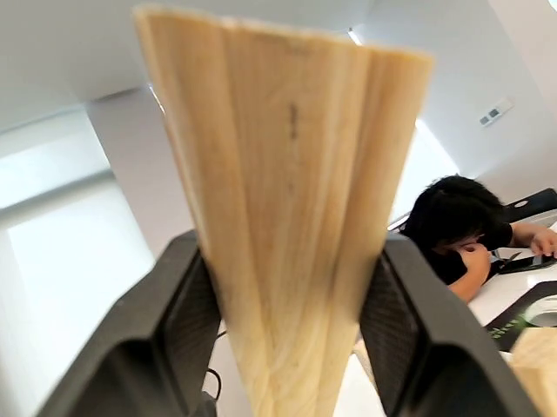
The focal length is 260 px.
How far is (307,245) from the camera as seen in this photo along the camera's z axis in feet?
0.207

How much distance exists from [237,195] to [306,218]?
1.6 cm

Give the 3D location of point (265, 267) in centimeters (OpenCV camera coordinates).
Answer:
(-0.4, 1.2, 6.6)

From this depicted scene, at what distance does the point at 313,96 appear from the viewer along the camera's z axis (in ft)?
0.160

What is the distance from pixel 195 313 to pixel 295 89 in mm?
54

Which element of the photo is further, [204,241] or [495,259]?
[495,259]

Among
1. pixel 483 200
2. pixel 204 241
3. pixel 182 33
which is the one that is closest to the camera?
pixel 182 33

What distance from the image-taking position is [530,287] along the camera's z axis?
68.6 cm

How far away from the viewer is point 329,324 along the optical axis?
79 mm

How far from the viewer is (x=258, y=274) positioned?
6.7 cm

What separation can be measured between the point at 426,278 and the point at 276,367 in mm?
57

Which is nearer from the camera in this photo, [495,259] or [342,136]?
[342,136]

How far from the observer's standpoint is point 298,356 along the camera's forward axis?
0.086 metres

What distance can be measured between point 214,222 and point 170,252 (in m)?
0.018

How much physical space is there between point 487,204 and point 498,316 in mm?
364

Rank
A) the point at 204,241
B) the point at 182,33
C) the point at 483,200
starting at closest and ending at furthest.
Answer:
the point at 182,33 < the point at 204,241 < the point at 483,200

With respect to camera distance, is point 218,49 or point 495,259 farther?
point 495,259

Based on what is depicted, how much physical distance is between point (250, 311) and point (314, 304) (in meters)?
0.018

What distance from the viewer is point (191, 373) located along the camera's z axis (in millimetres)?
64

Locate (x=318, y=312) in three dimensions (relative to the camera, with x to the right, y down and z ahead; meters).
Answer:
(0.010, 0.026, 0.076)

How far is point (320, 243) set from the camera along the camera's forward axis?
6.3 cm

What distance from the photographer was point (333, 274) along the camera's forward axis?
0.069m

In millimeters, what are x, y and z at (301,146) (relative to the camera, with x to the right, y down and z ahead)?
(4, -15, 53)
